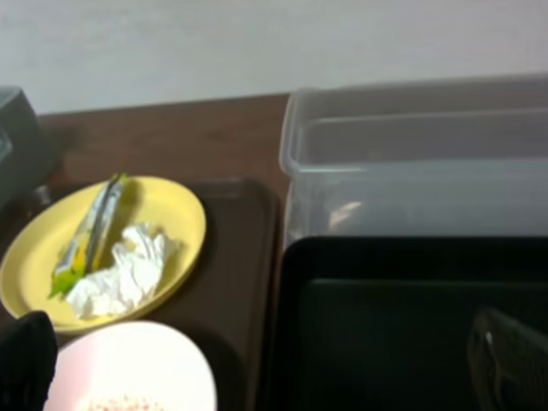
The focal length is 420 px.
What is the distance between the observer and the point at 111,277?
321mm

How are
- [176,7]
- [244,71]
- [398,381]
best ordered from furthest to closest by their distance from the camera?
[244,71] → [176,7] → [398,381]

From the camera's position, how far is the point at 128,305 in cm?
31.8

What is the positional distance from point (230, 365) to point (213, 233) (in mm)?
136

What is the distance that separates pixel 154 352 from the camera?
270mm

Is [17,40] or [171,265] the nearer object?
[171,265]

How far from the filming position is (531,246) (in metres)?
0.307

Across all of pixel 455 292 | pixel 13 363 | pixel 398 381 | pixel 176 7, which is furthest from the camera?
pixel 176 7

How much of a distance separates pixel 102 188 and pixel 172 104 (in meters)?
0.260

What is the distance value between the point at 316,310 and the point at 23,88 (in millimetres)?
572

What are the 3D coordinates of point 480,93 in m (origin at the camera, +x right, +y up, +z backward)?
(0.178, 0.097, -0.367)

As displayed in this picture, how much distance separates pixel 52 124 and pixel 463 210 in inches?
22.37

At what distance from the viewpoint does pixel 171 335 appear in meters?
0.263

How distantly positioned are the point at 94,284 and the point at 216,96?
37.6cm

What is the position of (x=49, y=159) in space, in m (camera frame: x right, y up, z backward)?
(-0.283, 0.058, -0.513)

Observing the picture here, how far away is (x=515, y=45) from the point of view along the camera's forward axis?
550 millimetres

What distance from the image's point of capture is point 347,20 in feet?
1.763

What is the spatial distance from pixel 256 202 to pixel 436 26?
33.9 cm

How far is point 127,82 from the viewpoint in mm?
605

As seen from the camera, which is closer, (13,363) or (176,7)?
(13,363)

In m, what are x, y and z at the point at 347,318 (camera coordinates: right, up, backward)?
(0.053, -0.083, -0.313)

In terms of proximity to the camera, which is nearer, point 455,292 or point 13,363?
point 13,363

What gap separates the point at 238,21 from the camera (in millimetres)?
543
